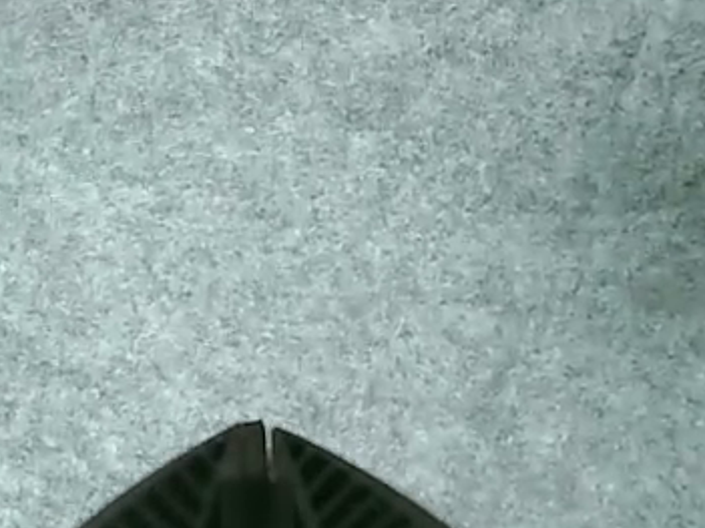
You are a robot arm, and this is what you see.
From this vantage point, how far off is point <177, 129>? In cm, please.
Around 26.0 cm.
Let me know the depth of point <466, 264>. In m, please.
0.247 m or so.
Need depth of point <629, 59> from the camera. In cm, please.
Roughly 23.8 cm from the viewpoint.
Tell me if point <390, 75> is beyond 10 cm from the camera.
Yes.
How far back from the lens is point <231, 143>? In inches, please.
Looks like 10.1 in.
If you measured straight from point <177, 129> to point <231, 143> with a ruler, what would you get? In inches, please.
Just about 0.7 in.
